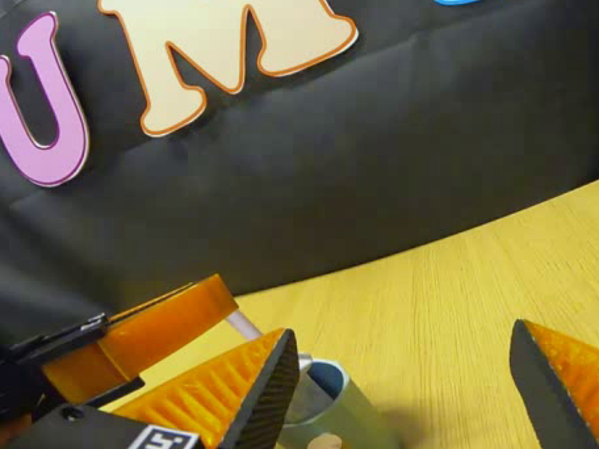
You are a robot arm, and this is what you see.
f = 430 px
> What depth would a depth sensor at the camera report for the surface at (142, 217)?
0.718 m
> When you look at this photo, can you tell me which of the two, the surface at (586, 373) or the surface at (451, 422), is positioned farther away from the camera that took it?
the surface at (451, 422)
> How far away from the viewer does the surface at (448, 114) sit?
0.552 m
> What's the distance from my viewpoint to the surface at (432, 158)?
0.582 m
